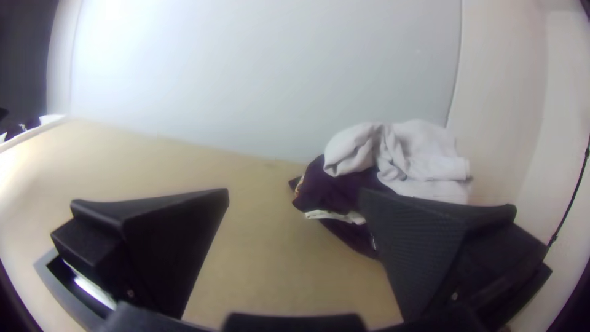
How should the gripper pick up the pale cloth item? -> Pinch a raised fold gently.
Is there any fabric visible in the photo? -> Yes, there is.
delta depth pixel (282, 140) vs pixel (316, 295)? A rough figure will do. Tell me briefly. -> Pixel (282, 140) sits 47 cm further back.
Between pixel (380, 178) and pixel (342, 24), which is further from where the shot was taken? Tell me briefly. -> The more distant is pixel (342, 24).
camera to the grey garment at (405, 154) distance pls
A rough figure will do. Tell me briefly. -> Roughly 28 cm from the viewpoint.
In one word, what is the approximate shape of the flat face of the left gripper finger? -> Triangular
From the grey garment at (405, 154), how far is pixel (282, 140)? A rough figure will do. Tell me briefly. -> I'd say 44 cm.
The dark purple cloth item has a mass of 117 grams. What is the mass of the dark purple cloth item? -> 117 grams
